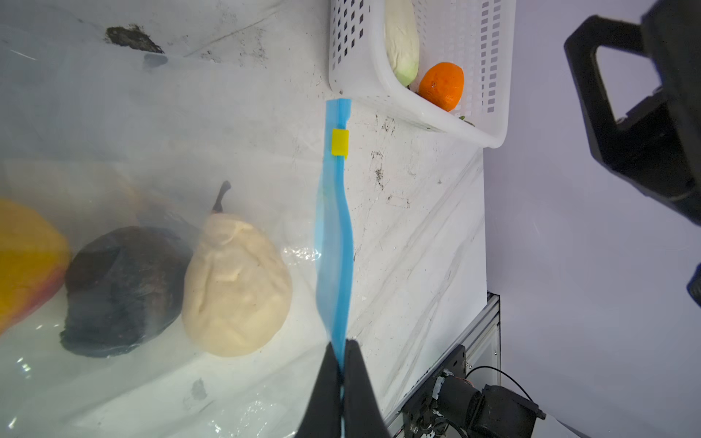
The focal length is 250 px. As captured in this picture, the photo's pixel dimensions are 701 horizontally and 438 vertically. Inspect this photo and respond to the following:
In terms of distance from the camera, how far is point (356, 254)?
30.8 cm

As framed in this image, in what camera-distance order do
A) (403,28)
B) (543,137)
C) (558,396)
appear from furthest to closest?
(558,396)
(543,137)
(403,28)

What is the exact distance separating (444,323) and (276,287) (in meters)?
0.411

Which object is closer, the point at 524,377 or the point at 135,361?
the point at 135,361

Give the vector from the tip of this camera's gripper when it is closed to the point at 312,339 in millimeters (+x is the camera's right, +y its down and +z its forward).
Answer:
(-34, 77, 176)

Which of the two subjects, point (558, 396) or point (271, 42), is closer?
point (271, 42)

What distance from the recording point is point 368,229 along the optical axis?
319mm

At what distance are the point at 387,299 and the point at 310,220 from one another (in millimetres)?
170

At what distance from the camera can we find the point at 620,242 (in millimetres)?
463

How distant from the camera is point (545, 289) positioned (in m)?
0.569

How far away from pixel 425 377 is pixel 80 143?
508mm

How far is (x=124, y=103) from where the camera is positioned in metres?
0.164

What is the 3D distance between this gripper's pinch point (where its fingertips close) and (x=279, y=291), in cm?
7.6

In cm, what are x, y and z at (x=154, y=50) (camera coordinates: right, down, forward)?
(-13.3, -10.8, 17.2)

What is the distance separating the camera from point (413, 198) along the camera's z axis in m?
0.380

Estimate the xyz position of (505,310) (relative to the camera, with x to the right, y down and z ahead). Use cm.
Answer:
(42.1, 23.4, 64.3)

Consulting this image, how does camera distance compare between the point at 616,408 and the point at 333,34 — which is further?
the point at 616,408

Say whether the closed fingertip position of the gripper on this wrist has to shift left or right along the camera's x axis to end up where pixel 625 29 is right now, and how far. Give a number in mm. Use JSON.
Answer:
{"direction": "right", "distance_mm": 147}

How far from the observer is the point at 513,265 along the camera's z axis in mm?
605

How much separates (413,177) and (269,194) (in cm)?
23.1

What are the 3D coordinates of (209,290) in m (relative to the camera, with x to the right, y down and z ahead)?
(-0.076, 0.040, 0.138)

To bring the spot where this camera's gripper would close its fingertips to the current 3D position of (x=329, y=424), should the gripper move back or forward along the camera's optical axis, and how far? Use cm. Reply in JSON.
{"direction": "back", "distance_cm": 3.5}

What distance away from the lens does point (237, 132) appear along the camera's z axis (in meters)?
0.211

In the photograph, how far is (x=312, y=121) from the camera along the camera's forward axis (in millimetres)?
257

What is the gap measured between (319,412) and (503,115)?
380mm

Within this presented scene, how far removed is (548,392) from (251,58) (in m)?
0.895

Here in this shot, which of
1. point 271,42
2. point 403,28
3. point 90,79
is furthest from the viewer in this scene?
point 403,28
